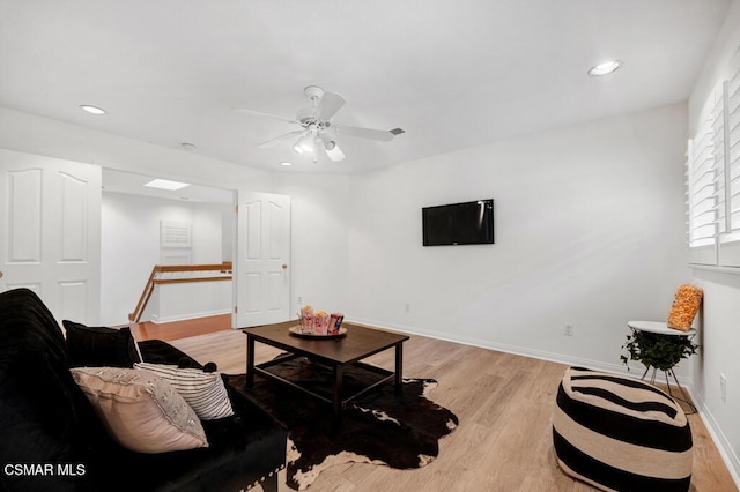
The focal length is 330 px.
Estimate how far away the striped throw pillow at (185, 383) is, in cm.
125.1
